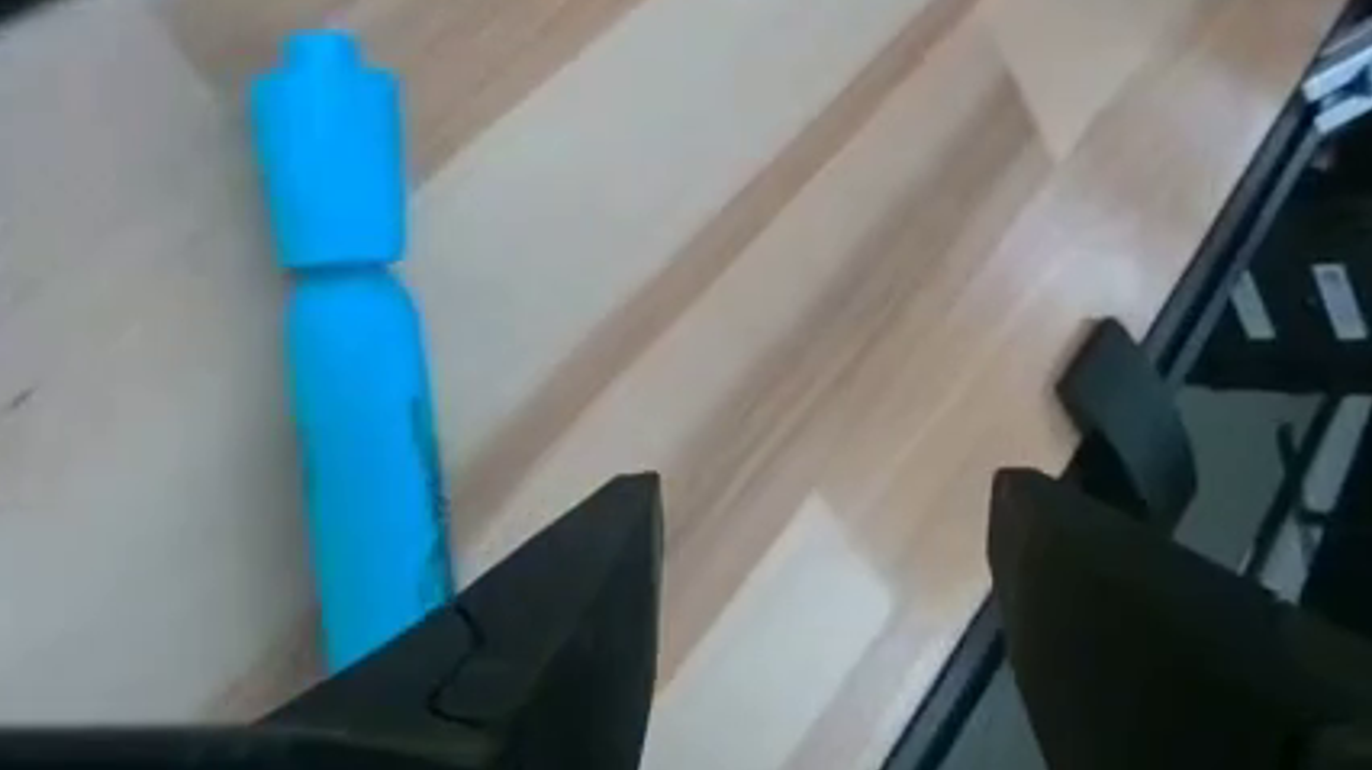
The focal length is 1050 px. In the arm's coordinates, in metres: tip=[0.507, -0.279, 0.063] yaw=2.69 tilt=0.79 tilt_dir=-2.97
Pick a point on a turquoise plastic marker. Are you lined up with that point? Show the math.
Turquoise plastic marker: pixel (323, 101)
Where the gripper would land if lowered straight down: (539, 494)
Gap right in the image: about -0.038 m
Gap up in the image: about 0.051 m
Image right, in the arm's axes = (cos(yaw), sin(yaw)) = (cos(2.69), sin(2.69)) = (-0.900, 0.436)
Image up, in the arm's axes = (-sin(yaw), cos(yaw)) = (-0.436, -0.900)
Move = gap right * image right + gap up * image up = -0.038 * (-0.900, 0.436) + 0.051 * (-0.436, -0.900) = (0.012, -0.062) m
Target = tip + move = (0.507, -0.279) + (0.012, -0.062) = (0.519, -0.341) m
Distance to move = sqrt(0.012^2 + (-0.062)^2) = 0.063 m
Lined up (within 0.02 m)? 0.063 >= 0.02, so no
